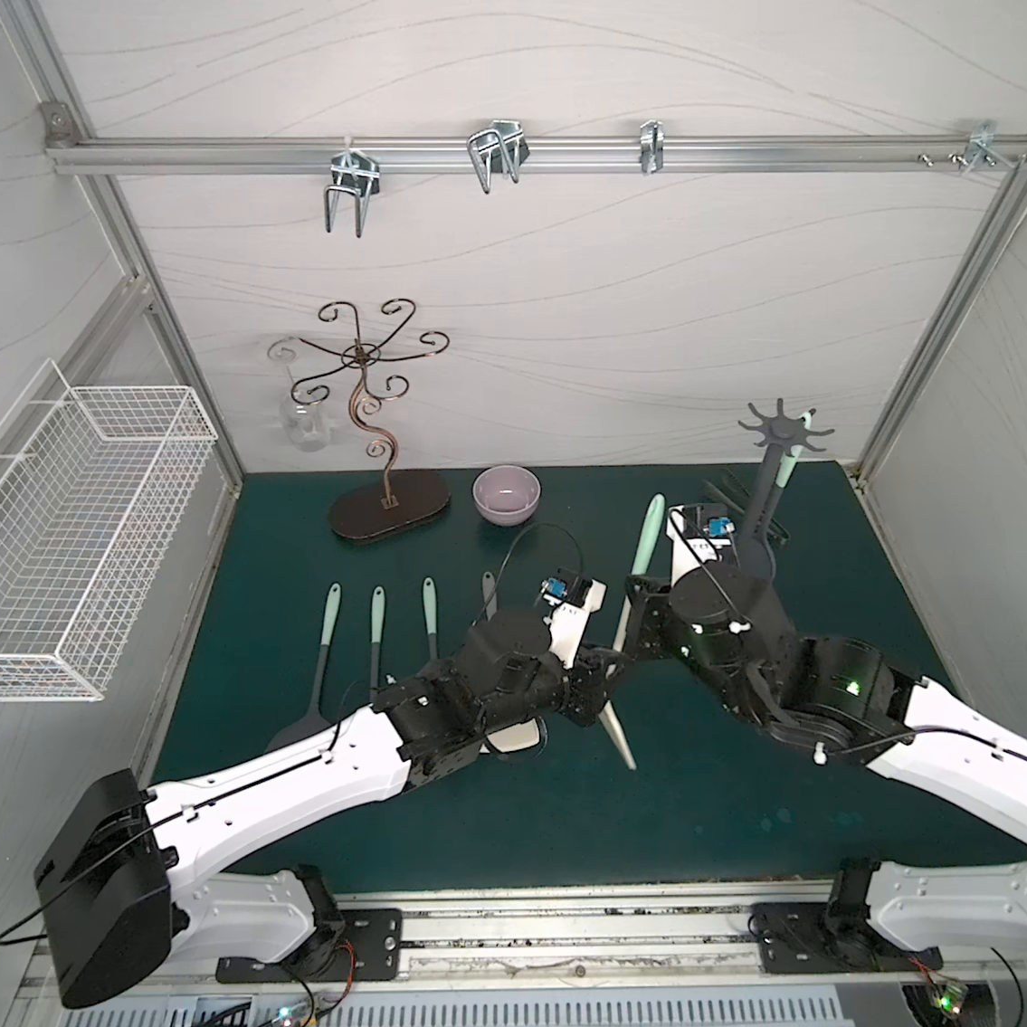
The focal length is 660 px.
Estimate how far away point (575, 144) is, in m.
0.79
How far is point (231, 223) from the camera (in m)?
0.91
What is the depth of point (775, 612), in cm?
47.0
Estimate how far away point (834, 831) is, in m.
0.84
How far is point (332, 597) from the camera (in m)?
1.05
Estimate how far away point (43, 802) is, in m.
0.76
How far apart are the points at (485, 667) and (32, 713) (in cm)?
56.3
